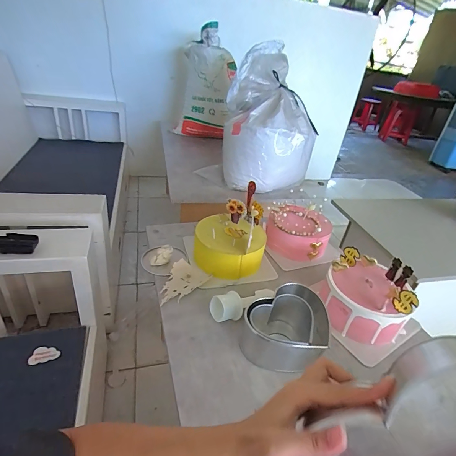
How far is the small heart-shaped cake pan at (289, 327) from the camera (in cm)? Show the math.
Edges: (239, 333), (329, 332)
Real size ≈ 17.5 cm
Size in pixels = sqrt((329 - 239)^2 + (333 - 332)^2) = 90 px
Focal length ≈ 290 px
Distance = focal length * real size / size in pixels = 290 * 17.5 / 90 = 56.4 cm
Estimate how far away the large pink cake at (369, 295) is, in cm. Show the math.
Edges: (319, 295), (417, 295)
Real size ≈ 21.1 cm
Size in pixels = 417 - 319 = 98 px
Distance = focal length * real size / size in pixels = 290 * 21.1 / 98 = 62.4 cm
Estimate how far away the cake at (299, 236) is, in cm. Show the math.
Edges: (266, 231), (331, 231)
Real size ≈ 18.8 cm
Size in pixels = 331 - 266 = 65 px
Distance = focal length * real size / size in pixels = 290 * 18.8 / 65 = 83.9 cm
